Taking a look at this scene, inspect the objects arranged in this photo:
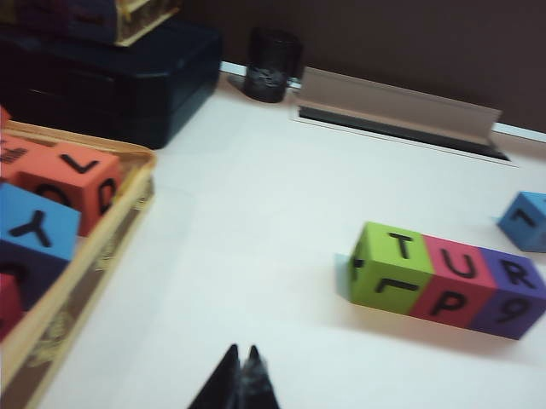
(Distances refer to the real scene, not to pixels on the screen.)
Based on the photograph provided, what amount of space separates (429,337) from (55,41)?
17.81 inches

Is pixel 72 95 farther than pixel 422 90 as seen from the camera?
No

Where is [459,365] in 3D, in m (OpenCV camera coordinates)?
(0.136, 0.121, 0.295)

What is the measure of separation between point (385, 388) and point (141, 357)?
0.164 metres

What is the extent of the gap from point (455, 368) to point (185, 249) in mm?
232

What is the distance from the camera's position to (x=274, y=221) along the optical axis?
39.0 centimetres

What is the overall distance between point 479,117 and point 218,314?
2.099 feet

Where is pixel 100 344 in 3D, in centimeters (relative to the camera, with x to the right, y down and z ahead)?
(-11.5, 8.9, 24.8)

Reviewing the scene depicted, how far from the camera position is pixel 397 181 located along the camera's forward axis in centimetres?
51.6

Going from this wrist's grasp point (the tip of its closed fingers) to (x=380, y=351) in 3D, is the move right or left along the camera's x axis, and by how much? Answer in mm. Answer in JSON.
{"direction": "right", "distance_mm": 83}

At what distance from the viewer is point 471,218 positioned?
0.478 metres

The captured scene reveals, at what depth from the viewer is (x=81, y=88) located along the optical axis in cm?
39.2

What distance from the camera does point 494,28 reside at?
64.5cm

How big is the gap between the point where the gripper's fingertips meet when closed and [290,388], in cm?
17.7

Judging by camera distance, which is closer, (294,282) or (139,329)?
(139,329)

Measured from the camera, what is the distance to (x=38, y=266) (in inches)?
9.20

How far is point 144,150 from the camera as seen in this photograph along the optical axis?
34.9cm

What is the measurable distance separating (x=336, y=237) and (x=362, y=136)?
27.9 centimetres

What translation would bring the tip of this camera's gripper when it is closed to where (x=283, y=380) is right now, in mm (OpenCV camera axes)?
(11, 77, 160)

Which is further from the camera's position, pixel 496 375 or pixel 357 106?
pixel 357 106

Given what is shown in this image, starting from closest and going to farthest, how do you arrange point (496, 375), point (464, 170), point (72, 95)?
point (496, 375)
point (72, 95)
point (464, 170)

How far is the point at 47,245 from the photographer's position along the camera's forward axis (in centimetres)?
23.6

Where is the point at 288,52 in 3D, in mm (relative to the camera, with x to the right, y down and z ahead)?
(13, -242, 614)

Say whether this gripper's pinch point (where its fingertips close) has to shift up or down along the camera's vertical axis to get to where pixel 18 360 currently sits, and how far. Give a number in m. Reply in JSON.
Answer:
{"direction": "down", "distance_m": 0.036}

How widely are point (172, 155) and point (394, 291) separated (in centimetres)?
28.8

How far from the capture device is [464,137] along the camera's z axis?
0.714 metres

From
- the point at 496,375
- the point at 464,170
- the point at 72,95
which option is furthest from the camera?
the point at 464,170
